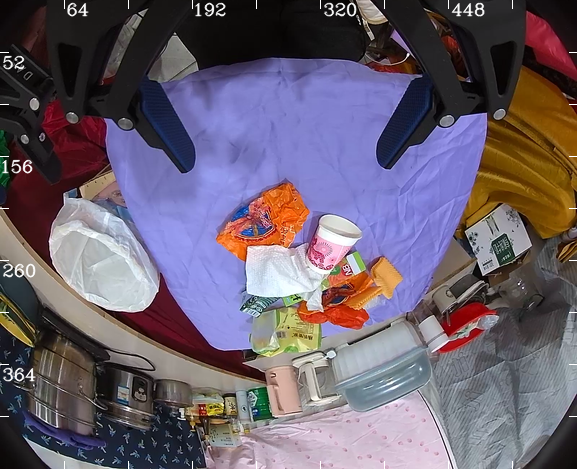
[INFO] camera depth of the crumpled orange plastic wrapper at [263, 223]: 0.318 meters
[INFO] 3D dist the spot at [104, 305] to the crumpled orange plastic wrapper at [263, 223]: 0.439 meters
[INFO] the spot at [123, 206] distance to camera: 0.341 meters
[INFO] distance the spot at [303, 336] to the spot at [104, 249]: 0.561 meters
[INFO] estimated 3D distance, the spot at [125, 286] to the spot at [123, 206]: 0.214 meters
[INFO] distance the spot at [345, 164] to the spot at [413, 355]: 0.761 meters
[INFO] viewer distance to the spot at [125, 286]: 0.426 meters
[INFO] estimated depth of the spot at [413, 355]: 0.644 meters
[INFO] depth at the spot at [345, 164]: 0.299 meters
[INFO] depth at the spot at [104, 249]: 0.438 meters
